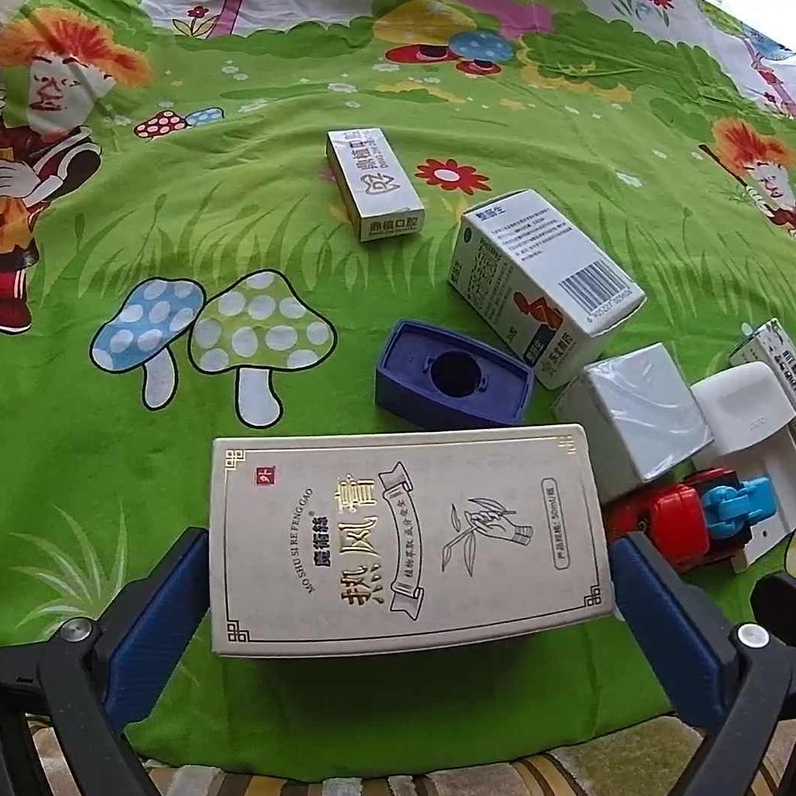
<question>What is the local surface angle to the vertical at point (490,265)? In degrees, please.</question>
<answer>about 1°</answer>
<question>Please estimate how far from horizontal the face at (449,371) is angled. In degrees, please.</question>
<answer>about 12°</answer>
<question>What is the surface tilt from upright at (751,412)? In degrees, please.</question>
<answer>about 87°</answer>
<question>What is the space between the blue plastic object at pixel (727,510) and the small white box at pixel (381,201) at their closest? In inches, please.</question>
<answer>about 6 inches</answer>
